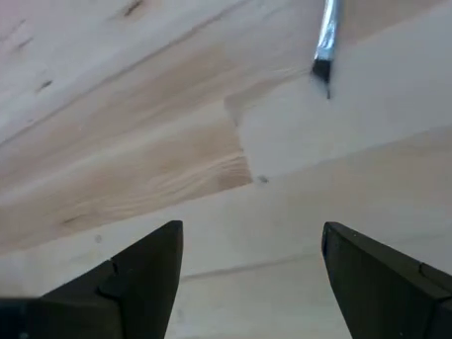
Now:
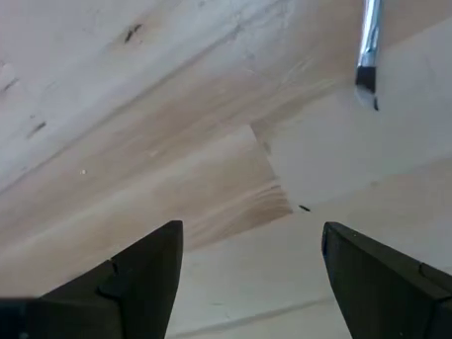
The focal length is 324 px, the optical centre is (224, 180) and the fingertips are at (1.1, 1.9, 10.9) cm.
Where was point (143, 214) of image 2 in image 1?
[132, 170]
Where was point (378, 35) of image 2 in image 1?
[334, 33]
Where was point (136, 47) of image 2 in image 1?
[136, 21]
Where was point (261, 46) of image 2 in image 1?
[242, 31]
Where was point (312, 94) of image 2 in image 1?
[280, 77]
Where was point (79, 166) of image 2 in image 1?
[78, 122]
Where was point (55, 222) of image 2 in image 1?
[54, 171]
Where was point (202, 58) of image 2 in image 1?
[194, 35]
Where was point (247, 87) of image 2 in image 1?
[227, 66]
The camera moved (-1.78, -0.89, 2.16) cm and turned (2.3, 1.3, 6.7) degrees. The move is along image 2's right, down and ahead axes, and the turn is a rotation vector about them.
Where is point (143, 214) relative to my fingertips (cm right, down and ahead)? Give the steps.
In image 1: (132, 170)
Lens distortion: small
Corrected for the turn = (132, 170) rotated by (-2.3, -1.3, -6.7) degrees = (124, 194)
Shift in y = 194 − 214 = -20 px
Pixels from centre = 194 − 180 = 14 px
Depth = (focal length × move down − pixels from centre × move ahead) / shift = (324 × (-0.89) − 14 × 2.16) / (-20) = (-288.36 − 30.24) / (-20) = -318.6 / (-20) = 15.9 cm
Right of the camera = (x − centre x) × depth / focal length = (143 − 224) × 15.9 / 324 = -4.0 cm
Down from the camera = (y − centre y) × depth / focal length = (214 − 180) × 15.9 / 324 = 1.7 cm
Offset = (right, down, depth) − fingertips = (-4.0, 1.7, 15.9) − (1.1, 1.9, 10.9) = (-5.1, -0.2, 5.0) cm
Would the fingertips close on that exact spot? no
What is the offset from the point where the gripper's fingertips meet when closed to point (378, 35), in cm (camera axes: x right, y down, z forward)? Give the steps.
In image 1: (334, 33)
Lens distortion: small
Corrected for the turn = (334, 33) rotated by (-2.3, -1.3, -6.7) degrees = (307, 38)
Shift in x = 307 − 378 = -71 px
Pixels from centre = 307 − 224 = 83 px
Depth = (focal length × move right − pixels from centre × move ahead) / shift = (324 × (-1.78) − 83 × 2.16) / (-71) = (-576.72 − 179.28) / (-71) = -756 / (-71) = 10.6 cm
Right of the camera = (x − centre x) × depth / focal length = (378 − 224) × 10.6 / 324 = 5.0 cm
Down from the camera = (y − centre y) × depth / focal length = (35 − 180) × 10.6 / 324 = -4.7 cm
Offset = (right, down, depth) − fingertips = (5.0, -4.7, 10.6) − (1.1, 1.9, 10.9) = (3.9, -6.6, -0.3) cm
Would the fingertips close on that exact spot? no
